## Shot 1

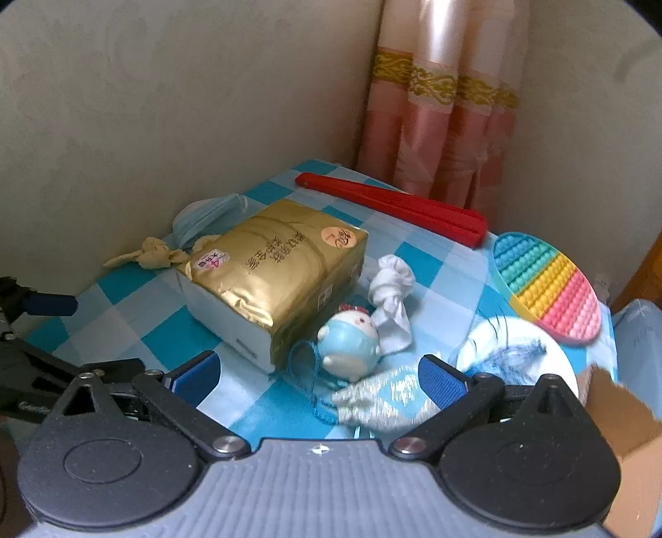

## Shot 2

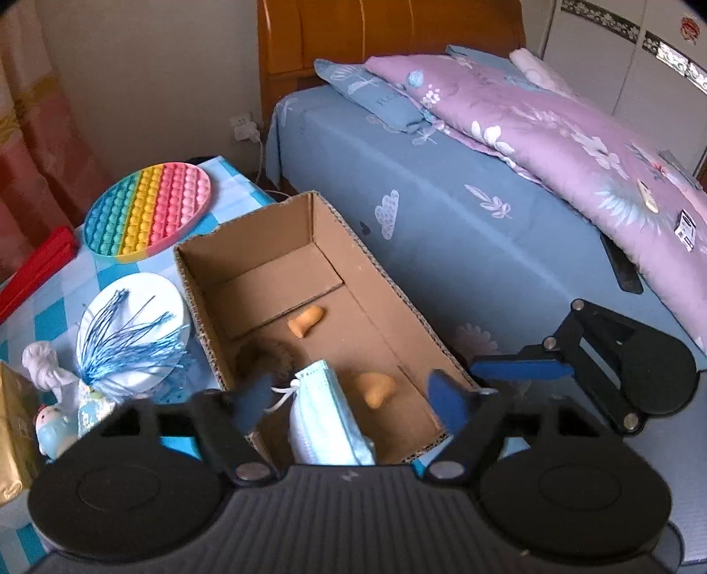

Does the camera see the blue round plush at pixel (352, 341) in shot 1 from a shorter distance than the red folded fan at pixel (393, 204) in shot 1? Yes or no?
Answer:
Yes
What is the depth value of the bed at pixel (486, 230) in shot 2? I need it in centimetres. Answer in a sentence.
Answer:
By my estimate, the bed at pixel (486, 230) in shot 2 is 57.5cm from the camera.
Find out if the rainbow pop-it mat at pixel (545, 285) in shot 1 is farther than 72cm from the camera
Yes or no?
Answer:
No
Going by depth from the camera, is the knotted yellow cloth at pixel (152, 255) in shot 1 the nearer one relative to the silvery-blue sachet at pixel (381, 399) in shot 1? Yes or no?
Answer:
No
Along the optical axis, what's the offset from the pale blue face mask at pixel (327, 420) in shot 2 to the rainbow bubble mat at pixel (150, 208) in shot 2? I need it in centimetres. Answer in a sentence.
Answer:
Along the optical axis, the rainbow bubble mat at pixel (150, 208) in shot 2 is offset behind the pale blue face mask at pixel (327, 420) in shot 2 by 17.2cm.
